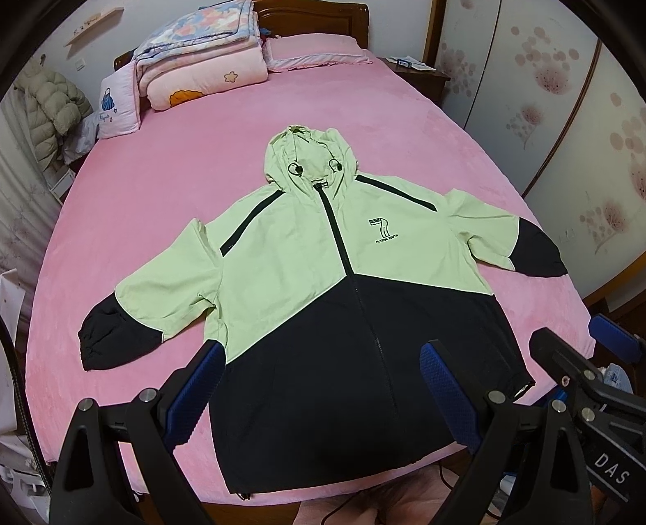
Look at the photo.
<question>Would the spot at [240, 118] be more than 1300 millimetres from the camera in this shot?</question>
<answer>No.</answer>
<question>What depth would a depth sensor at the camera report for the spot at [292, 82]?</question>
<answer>983 millimetres.</answer>
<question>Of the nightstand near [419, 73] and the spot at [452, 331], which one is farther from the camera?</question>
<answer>The nightstand near [419, 73].</answer>
